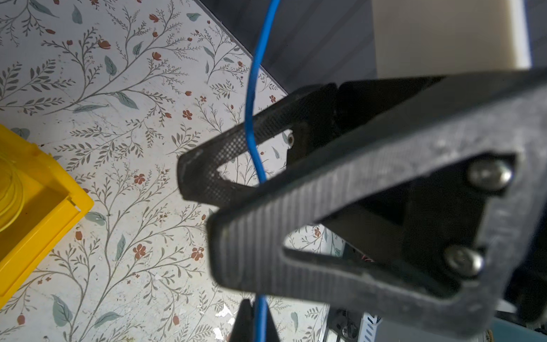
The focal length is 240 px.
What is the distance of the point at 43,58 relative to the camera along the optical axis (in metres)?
0.288

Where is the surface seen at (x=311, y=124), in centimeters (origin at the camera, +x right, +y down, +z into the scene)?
(1.7, -2.0, 11.4)

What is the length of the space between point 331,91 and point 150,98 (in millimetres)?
334

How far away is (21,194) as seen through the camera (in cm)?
22.9

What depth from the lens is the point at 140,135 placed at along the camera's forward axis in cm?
33.1

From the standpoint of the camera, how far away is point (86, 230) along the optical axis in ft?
0.858

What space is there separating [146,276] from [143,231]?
0.176 ft

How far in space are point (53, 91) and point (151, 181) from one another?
0.162 metres

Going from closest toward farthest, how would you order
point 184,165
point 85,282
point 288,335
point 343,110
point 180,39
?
point 184,165 < point 343,110 < point 85,282 < point 288,335 < point 180,39

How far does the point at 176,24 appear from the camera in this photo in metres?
0.428

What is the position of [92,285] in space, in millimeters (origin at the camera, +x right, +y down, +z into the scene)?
(-207, 122, 249)

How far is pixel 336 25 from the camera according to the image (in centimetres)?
47.6

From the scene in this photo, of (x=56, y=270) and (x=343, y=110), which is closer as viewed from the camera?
(x=343, y=110)

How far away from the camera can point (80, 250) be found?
0.252 m

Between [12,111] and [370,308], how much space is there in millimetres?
396

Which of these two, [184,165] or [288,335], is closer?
[184,165]

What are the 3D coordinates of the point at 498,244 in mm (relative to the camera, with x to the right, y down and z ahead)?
(55, 17, 63)

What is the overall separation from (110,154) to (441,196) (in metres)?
0.354

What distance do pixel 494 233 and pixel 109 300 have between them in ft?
1.099

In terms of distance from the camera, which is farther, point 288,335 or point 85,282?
point 288,335

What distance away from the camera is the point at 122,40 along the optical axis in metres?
0.360

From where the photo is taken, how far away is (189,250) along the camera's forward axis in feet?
1.059

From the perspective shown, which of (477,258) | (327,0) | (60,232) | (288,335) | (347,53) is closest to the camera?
(477,258)
